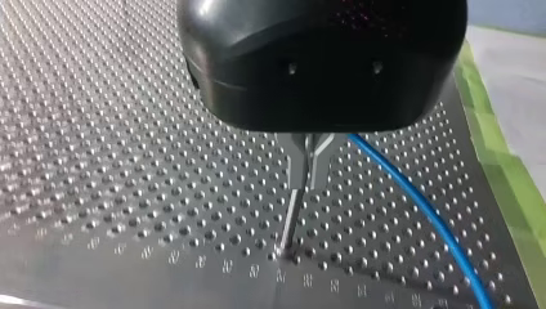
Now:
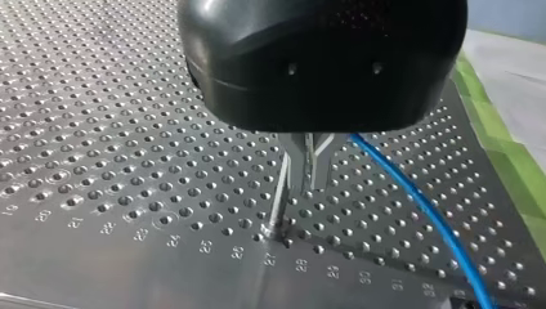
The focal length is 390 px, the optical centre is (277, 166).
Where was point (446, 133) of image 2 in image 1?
[446, 148]
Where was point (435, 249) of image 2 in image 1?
[426, 263]
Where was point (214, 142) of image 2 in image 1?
[233, 167]
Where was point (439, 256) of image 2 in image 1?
[428, 270]
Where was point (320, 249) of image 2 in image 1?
[324, 265]
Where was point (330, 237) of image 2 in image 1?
[333, 254]
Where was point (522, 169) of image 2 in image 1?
[515, 182]
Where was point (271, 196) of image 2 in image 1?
[282, 218]
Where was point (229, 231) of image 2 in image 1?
[247, 250]
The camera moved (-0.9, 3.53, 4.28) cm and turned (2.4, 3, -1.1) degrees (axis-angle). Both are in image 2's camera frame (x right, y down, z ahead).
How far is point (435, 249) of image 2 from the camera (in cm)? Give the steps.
Match in image 1: (426, 263)
Lens distortion: small
Without the rotation = (426, 263) rotated by (-2.4, -3, 1.1) degrees = (403, 281)
Disparity in x = 403 - 435 = -32 px
Pixels from centre = 403 - 277 = 126 px
Depth = (focal length * move right - pixels from centre * move ahead) / disparity = (390 * (-0.9) - 126 * 4.28) / (-32) = (-351 - 539.28) / (-32) = -890.28 / (-32) = 27.8 cm
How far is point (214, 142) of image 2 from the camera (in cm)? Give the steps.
Match in image 1: (233, 167)
Lens distortion: small
Without the rotation = (233, 167) rotated by (-2.4, -3, 1.1) degrees = (212, 182)
Disparity in y = 182 - 142 = 40 px
Pixels from centre = 182 - 166 = 16 px
Depth = (focal length * move down - pixels from centre * move ahead) / disparity = (390 * 3.53 - 16 * 4.28) / 40 = (1376.7 - 68.48) / 40 = 1308.22 / 40 = 32.7 cm
